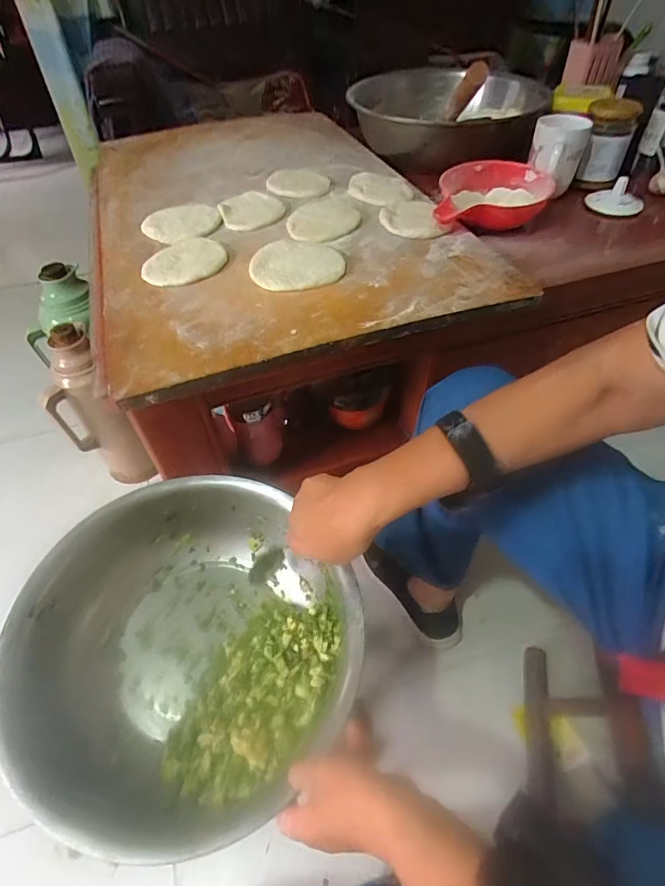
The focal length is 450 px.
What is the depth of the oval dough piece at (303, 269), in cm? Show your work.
Endpoints: (248, 266), (346, 266)
True size ≈ 12.7 cm
Size in pixels = 346 − 248 = 98 px
Distance = focal length × true size ÷ size in pixels = 450 × 12.7 ÷ 98 = 58.3 cm
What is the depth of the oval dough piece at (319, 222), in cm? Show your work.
Endpoints: (288, 233), (360, 211)
True size ≈ 11.1 cm
Size in pixels = √((360 − 288)² + (233 − 211)²) = 75 px
Distance = focal length × true size ÷ size in pixels = 450 × 11.1 ÷ 75 = 66.6 cm
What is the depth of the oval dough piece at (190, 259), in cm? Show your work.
Endpoints: (141, 278), (225, 248)
True size ≈ 11.9 cm
Size in pixels = √((225 − 141)² + (278 − 248)²) = 89 px
Distance = focal length × true size ÷ size in pixels = 450 × 11.9 ÷ 89 = 60.2 cm
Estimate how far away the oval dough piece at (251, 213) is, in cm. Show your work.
Endpoints: (223, 222), (282, 200)
True size ≈ 9.5 cm
Size in pixels = √((282 − 223)² + (222 − 200)²) = 63 px
Distance = focal length × true size ÷ size in pixels = 450 × 9.5 ÷ 63 = 67.9 cm
